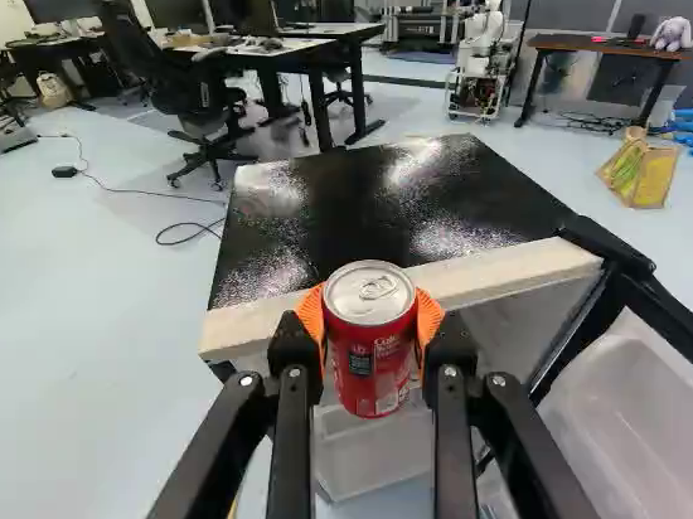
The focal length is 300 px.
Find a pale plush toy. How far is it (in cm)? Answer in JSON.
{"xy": [670, 33], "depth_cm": 193.8}
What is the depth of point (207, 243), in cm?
165.6
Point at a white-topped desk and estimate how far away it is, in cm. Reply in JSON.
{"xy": [270, 52], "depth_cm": 170.1}
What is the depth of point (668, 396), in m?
0.30
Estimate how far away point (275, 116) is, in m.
3.23
